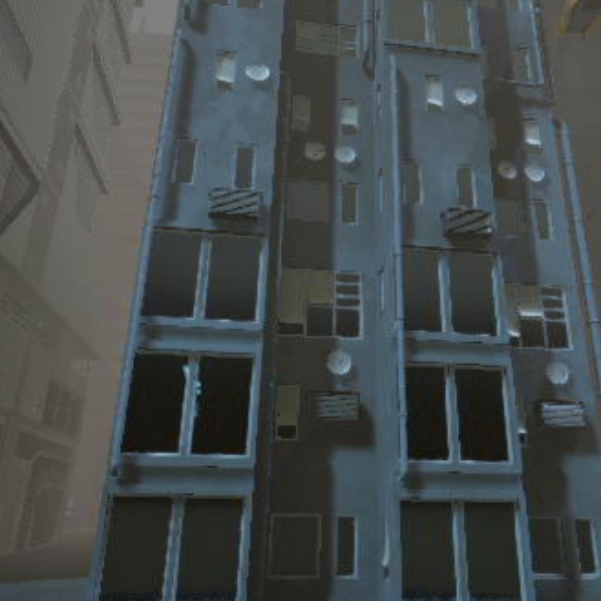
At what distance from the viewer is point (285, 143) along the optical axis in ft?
54.5

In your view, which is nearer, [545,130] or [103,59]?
[545,130]

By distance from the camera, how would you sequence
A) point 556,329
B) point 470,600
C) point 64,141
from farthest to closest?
point 64,141, point 556,329, point 470,600

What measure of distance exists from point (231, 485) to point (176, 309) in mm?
4130

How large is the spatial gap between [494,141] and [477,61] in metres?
2.55

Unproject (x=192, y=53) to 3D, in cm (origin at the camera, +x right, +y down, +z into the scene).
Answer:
(-294, -687, 1610)

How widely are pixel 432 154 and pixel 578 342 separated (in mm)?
6677

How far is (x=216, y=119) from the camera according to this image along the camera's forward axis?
15.5 meters

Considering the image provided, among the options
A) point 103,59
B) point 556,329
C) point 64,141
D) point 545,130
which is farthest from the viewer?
point 103,59

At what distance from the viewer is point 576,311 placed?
16.3 metres

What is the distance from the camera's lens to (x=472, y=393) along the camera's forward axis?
13.9 meters

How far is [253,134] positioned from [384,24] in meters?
5.62

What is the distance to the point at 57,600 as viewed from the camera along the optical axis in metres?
16.0

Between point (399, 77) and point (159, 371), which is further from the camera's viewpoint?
point (399, 77)

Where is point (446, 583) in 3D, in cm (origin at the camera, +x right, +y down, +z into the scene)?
(313, 594, 1249)

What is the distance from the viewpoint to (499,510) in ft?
42.8

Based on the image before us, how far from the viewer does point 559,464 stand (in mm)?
14845

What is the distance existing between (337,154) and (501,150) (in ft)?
17.4

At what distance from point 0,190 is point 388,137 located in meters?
19.6

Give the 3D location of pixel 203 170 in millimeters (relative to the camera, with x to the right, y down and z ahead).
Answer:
(-2424, -3345, 14962)

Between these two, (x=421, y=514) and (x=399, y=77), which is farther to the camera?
(x=399, y=77)

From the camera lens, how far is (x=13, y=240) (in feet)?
90.9

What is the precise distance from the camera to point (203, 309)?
1387 cm
